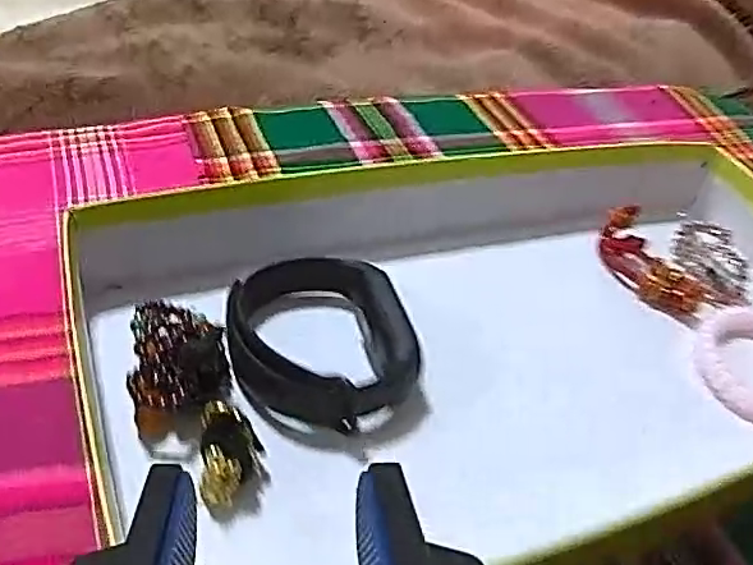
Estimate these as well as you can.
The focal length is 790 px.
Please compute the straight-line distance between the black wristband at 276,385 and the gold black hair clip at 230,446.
2.3 centimeters.
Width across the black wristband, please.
5.5 centimeters.
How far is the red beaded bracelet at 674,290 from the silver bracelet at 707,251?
4.2 centimeters.
